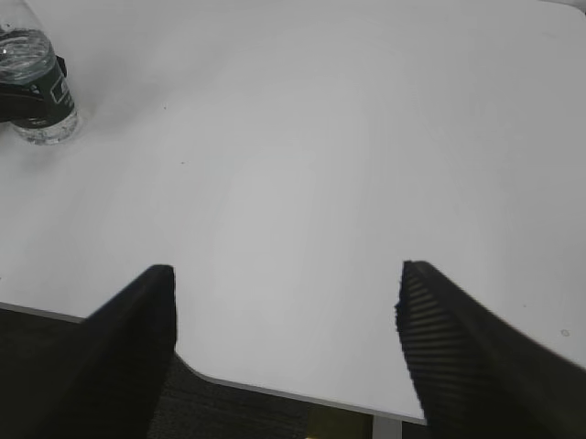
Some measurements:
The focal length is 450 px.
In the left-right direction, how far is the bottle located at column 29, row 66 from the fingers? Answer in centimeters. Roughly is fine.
Left: 21cm
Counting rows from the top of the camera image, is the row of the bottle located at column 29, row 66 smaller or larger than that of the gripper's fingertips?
Smaller
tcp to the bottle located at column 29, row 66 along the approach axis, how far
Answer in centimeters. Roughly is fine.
About 30cm
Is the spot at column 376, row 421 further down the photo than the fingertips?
Yes
